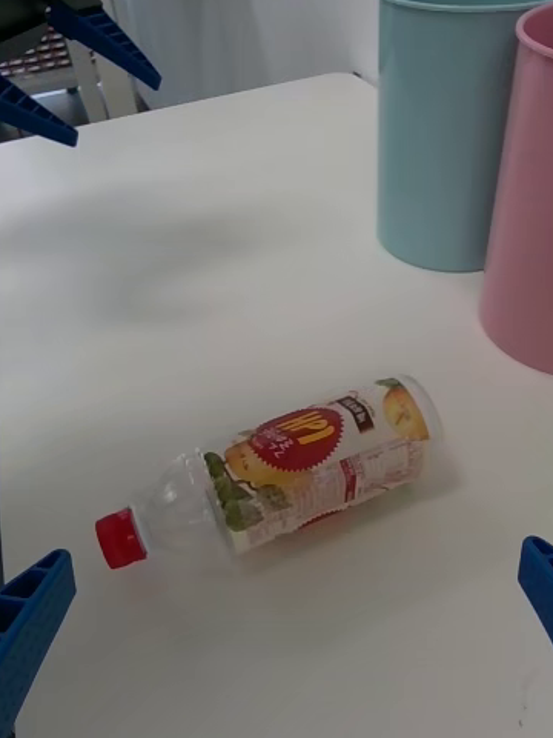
Of the surface at x=437, y=735 and the surface at x=74, y=389, nearest the camera position is the surface at x=437, y=735.
The depth of the surface at x=68, y=106 is 289.1cm.
Relative to the camera, the surface at x=77, y=482 sits at a depth of 41.9cm.
